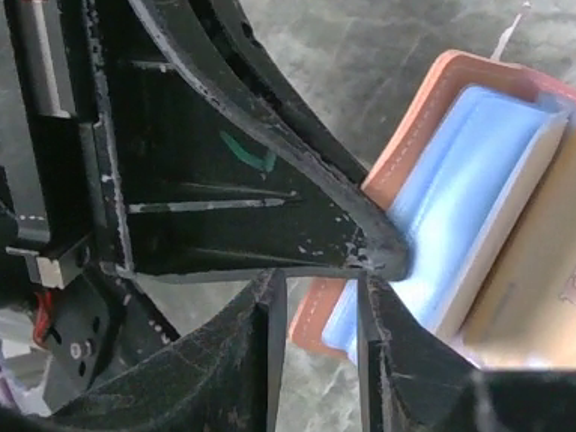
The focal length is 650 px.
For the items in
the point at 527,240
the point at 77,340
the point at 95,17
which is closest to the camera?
the point at 95,17

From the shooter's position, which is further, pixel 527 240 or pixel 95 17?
pixel 527 240

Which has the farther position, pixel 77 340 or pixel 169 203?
pixel 77 340

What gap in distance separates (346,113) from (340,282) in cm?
9.2

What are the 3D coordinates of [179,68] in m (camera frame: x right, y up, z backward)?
(-0.026, 0.036, -0.162)

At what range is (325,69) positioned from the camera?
274 mm

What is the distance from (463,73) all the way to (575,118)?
59 mm

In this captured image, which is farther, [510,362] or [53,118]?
[510,362]

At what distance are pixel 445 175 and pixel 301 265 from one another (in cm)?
5.0

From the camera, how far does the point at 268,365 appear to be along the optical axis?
12.9 centimetres

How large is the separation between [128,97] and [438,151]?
0.08 meters

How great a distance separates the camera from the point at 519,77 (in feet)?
0.58

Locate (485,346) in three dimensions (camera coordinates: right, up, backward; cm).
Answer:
(7.1, -4.7, -22.9)

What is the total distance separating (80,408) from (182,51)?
105mm

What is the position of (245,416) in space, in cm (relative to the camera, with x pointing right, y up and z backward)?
(-0.6, -3.1, -10.2)

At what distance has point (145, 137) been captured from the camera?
0.18 metres

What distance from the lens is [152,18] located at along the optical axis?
15.7 cm

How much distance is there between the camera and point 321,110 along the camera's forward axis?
277 millimetres

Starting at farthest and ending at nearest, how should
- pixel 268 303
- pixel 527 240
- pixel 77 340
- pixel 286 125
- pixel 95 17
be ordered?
pixel 77 340 → pixel 527 240 → pixel 286 125 → pixel 95 17 → pixel 268 303

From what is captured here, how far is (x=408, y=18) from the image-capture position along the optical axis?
0.800 ft

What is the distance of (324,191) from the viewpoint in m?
0.18

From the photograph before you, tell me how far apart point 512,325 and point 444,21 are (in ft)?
0.37

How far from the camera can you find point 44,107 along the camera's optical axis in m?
0.17
